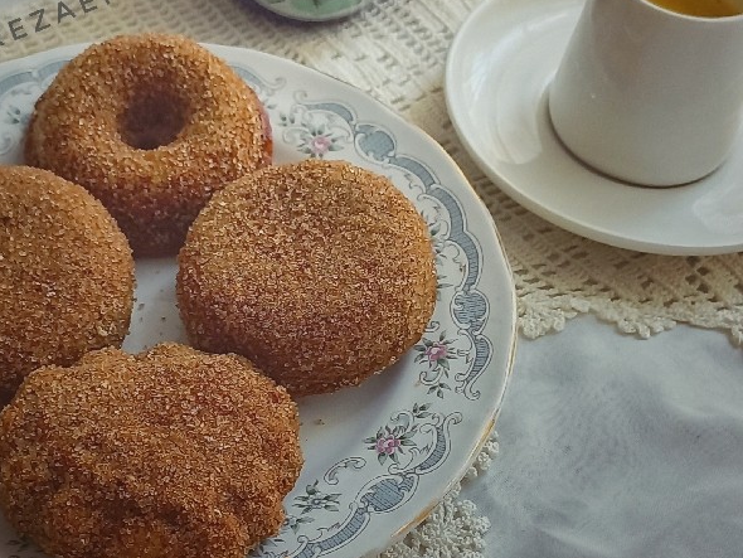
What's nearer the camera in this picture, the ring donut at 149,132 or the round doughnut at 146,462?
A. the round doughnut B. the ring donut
A
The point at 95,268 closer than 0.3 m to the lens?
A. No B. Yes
A
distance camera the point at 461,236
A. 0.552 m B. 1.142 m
A
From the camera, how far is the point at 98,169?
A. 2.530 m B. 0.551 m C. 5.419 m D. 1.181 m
B
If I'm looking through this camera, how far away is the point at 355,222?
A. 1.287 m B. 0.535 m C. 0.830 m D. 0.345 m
B
